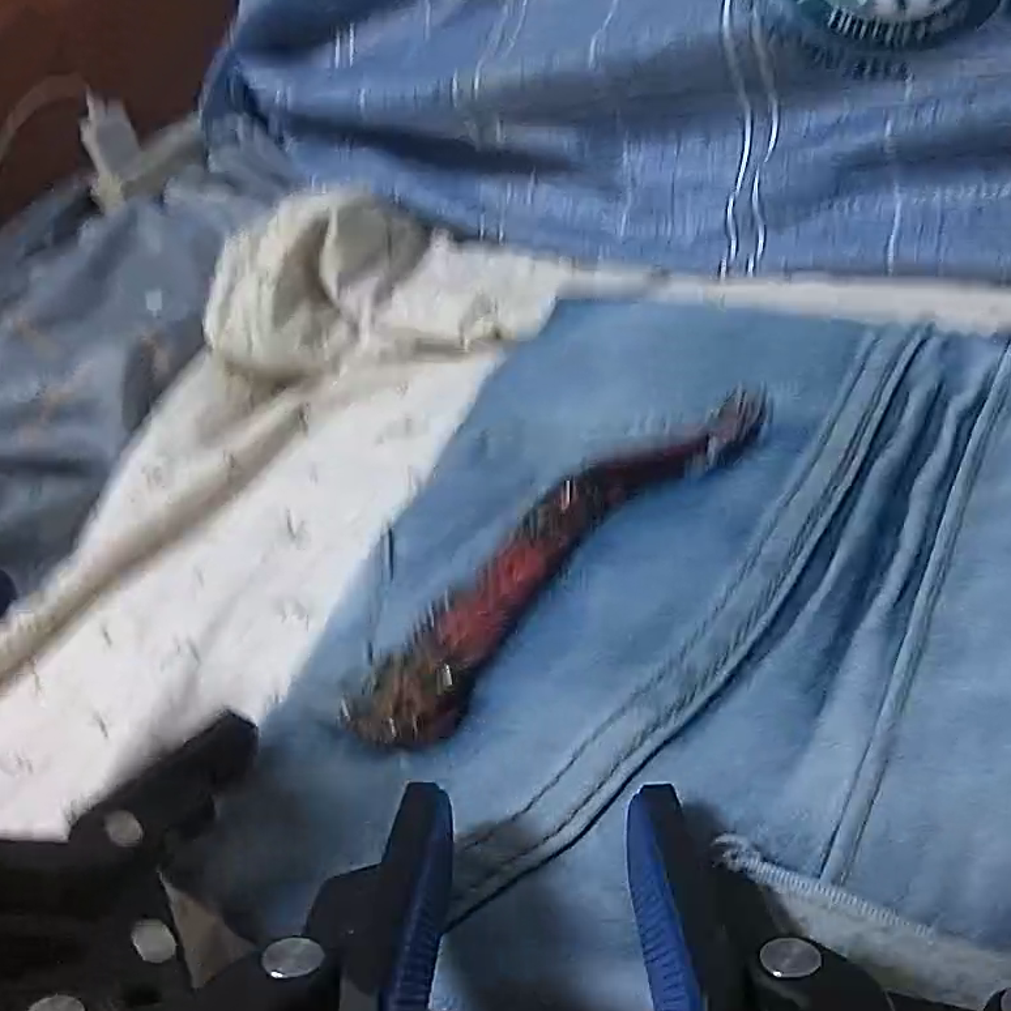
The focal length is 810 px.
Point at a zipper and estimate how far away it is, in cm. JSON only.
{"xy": [487, 608], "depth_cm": 16.5}
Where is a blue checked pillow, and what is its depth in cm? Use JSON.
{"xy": [911, 64], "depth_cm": 28.0}
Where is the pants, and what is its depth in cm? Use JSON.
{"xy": [845, 665], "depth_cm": 13.5}
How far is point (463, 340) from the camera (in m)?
0.40
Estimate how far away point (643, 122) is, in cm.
36.9
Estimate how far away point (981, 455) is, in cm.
14.9
